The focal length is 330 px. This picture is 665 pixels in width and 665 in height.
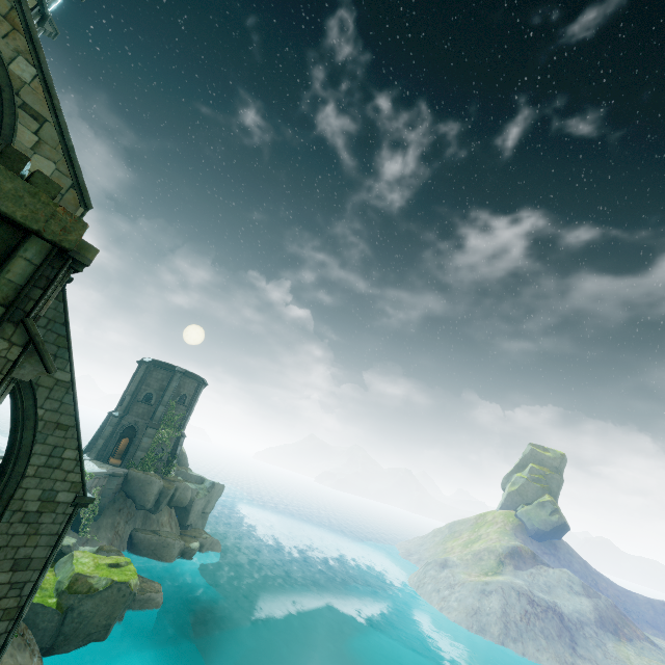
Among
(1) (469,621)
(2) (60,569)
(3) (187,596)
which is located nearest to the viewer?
(2) (60,569)

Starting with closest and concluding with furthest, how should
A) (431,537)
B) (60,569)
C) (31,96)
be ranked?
1. (31,96)
2. (60,569)
3. (431,537)

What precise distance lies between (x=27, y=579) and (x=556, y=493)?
7351cm

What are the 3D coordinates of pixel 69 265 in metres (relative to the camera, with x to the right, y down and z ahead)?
(-5.53, -1.41, 6.98)

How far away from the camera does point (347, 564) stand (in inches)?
2375

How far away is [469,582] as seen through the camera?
36.9 m

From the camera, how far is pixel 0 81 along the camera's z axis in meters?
8.89

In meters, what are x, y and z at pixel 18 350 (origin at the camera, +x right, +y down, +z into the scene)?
(-5.95, 0.34, 6.30)

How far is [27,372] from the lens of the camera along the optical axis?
6.41 meters

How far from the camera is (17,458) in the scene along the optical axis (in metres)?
9.33

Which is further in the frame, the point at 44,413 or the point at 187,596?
the point at 187,596

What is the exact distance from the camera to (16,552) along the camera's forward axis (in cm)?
927

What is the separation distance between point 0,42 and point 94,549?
23193 millimetres

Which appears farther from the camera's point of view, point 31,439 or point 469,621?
point 469,621

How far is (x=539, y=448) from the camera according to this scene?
6550 cm

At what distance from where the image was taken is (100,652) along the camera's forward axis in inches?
623

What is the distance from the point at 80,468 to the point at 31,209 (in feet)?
26.7

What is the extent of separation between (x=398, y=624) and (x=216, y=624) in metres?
18.2

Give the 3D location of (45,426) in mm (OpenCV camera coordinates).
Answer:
(-8425, 2757, 9750)

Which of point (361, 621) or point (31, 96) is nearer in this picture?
point (31, 96)

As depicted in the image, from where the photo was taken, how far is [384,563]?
5688 centimetres

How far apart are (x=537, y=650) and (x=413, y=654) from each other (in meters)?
11.1

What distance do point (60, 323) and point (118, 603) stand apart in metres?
12.9
